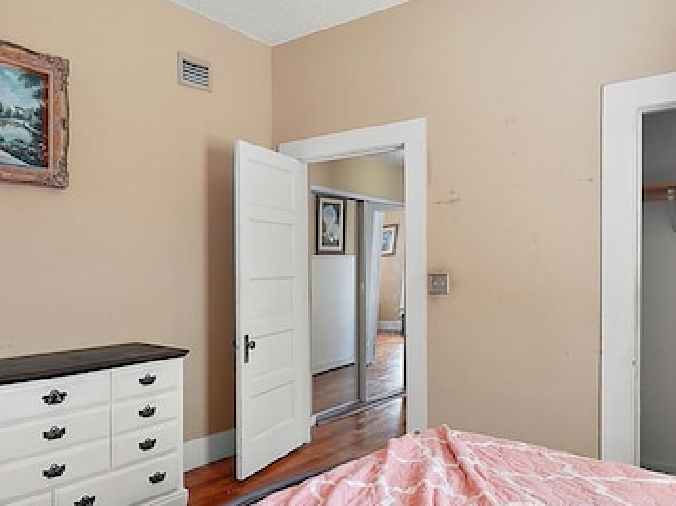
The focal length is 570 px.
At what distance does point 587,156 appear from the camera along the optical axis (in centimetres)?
311

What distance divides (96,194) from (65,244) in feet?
1.10

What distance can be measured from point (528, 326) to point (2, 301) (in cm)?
270

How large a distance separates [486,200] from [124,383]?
2.19m

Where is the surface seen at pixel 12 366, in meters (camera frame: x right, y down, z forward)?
(-1.46, 0.51, 2.33)

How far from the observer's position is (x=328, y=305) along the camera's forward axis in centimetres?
674

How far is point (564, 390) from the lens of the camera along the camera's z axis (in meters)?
3.11

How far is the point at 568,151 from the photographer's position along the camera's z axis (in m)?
3.16

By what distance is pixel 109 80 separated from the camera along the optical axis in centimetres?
306

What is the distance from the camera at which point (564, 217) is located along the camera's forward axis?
3.16 m

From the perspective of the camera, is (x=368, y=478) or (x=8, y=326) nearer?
(x=368, y=478)

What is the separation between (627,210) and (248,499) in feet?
7.67

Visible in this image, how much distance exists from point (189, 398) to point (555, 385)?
2.10 metres

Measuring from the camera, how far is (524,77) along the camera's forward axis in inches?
129

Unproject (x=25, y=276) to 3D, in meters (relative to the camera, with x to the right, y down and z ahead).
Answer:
(-1.56, 0.12, 2.61)

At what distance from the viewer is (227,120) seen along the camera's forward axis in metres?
3.83

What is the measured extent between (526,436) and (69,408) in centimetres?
234

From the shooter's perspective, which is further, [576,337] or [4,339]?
[576,337]

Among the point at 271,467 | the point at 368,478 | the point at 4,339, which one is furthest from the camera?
the point at 271,467

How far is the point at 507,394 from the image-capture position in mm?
3246

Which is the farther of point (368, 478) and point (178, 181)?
point (178, 181)

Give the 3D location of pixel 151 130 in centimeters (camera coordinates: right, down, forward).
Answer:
(-113, -74, 330)

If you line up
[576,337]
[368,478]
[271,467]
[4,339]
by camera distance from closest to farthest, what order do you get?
[368,478]
[4,339]
[576,337]
[271,467]
